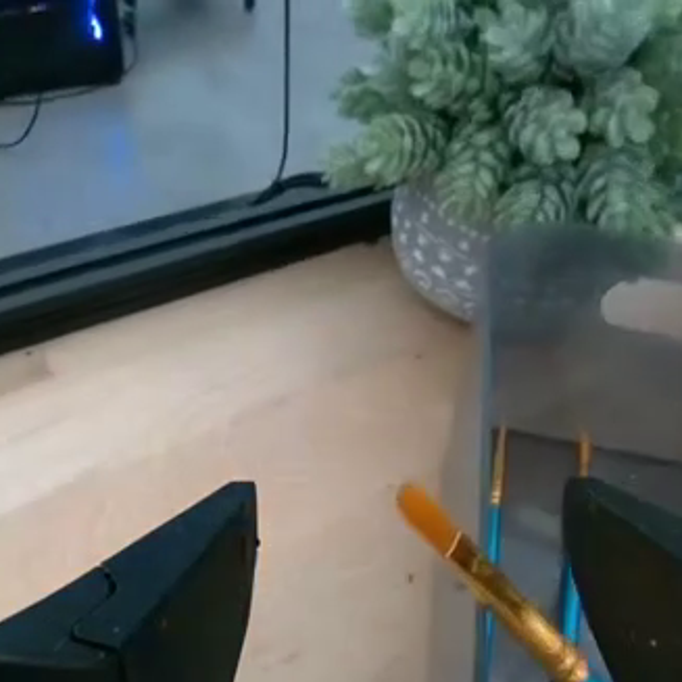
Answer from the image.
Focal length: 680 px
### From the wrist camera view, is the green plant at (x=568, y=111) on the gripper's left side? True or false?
false

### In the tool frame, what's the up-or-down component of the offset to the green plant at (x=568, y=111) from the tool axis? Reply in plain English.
Target offset 2.5in up.

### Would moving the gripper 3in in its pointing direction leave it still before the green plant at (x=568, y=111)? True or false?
true

